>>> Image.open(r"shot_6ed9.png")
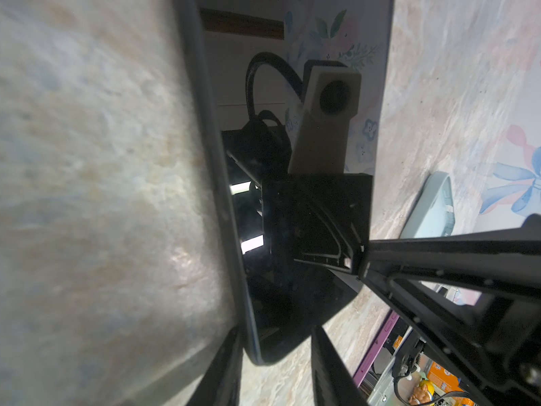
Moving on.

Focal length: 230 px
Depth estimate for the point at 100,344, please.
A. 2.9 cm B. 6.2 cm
B
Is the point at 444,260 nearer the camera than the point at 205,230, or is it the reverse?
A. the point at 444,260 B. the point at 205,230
B
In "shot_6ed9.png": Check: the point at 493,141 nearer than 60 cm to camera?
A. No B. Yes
B
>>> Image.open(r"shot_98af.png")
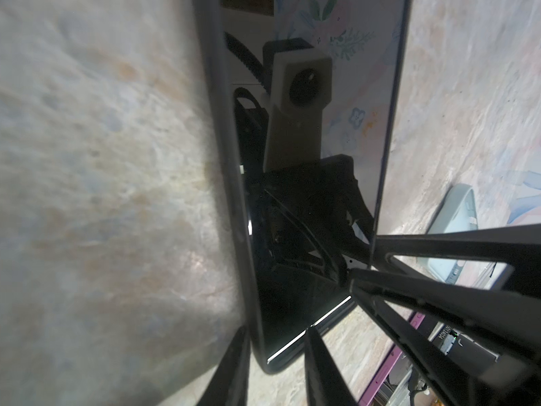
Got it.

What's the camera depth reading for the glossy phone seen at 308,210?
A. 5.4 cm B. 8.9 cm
B
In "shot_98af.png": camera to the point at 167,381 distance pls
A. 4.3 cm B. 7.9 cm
B
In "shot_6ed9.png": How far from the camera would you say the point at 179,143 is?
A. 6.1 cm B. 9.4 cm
A
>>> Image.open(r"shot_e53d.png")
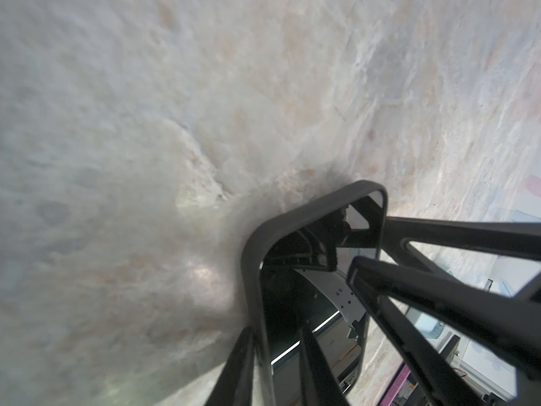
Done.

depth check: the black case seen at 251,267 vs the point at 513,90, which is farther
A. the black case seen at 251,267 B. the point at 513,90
B
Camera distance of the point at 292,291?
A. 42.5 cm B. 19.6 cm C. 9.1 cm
C
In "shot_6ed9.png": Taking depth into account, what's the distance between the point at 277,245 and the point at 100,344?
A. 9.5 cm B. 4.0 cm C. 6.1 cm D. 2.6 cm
C
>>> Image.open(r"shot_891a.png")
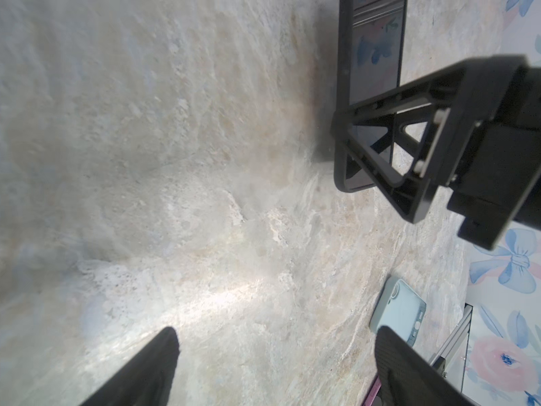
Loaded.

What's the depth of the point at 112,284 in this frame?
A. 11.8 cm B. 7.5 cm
A
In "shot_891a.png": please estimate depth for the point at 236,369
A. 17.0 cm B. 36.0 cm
A
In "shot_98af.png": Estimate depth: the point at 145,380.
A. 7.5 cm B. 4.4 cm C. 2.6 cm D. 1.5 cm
A
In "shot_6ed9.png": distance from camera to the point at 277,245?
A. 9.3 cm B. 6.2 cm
A
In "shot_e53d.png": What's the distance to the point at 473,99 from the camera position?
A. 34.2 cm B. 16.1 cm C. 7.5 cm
B
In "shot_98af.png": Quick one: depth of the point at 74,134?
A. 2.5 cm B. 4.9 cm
B
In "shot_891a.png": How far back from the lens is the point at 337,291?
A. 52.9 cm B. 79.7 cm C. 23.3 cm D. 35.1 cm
C
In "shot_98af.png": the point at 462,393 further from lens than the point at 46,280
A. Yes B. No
A
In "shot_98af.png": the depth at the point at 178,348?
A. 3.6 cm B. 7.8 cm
B
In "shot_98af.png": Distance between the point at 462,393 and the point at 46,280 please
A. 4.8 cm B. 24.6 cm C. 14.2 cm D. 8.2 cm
C
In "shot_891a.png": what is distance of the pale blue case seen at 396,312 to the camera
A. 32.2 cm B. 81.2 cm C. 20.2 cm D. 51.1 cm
A
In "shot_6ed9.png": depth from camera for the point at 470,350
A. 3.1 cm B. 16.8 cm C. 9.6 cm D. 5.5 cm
C
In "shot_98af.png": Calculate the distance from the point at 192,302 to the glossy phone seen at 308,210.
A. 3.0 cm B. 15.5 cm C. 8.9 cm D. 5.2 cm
D
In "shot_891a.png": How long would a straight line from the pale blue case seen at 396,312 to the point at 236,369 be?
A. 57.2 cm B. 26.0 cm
B
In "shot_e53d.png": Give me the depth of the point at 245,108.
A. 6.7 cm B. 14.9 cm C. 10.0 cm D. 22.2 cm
A
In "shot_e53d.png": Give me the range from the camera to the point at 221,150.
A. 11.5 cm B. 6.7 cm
B
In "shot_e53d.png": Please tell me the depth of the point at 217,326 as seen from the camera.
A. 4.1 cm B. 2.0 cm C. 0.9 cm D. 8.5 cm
D
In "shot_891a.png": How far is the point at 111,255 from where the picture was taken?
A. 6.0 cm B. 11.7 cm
B
